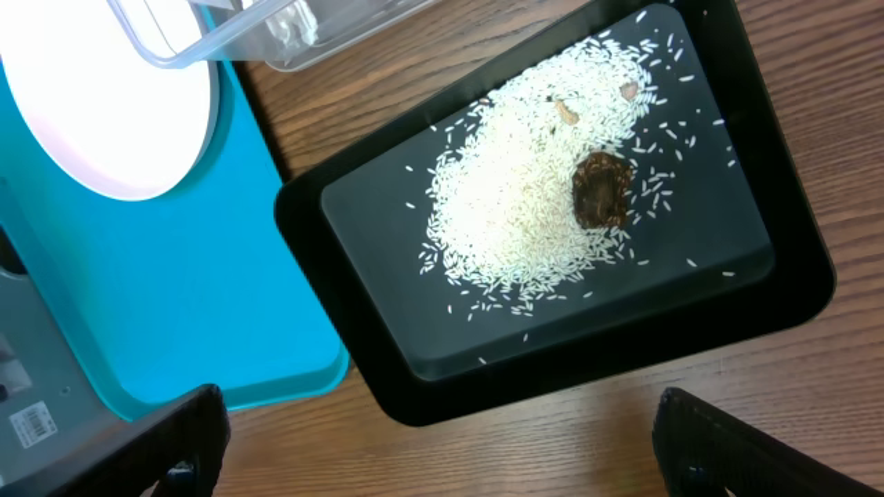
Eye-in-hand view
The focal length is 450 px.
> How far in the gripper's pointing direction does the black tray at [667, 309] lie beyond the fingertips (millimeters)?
Approximately 162 millimeters
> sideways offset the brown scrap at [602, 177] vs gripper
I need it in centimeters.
Right: 9.3 centimeters
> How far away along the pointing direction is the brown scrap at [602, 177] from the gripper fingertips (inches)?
Approximately 7.0 inches
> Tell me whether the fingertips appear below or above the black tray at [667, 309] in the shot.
Below
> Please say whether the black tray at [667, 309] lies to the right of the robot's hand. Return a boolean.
True
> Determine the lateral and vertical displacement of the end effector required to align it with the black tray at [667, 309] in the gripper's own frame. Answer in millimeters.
Right: 139 millimeters, down: 78 millimeters
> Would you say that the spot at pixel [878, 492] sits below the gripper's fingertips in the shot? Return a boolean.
True
